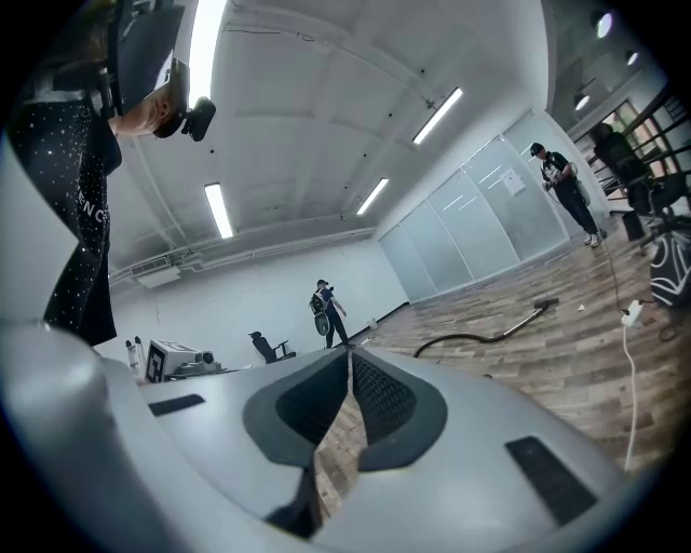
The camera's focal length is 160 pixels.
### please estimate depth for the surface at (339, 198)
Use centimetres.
488.5

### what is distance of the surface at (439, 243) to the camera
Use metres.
4.041

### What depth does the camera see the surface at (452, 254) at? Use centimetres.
384.2

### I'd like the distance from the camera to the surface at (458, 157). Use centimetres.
288.6

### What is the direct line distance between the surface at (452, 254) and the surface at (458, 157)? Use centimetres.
241.4

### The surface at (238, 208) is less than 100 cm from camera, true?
No

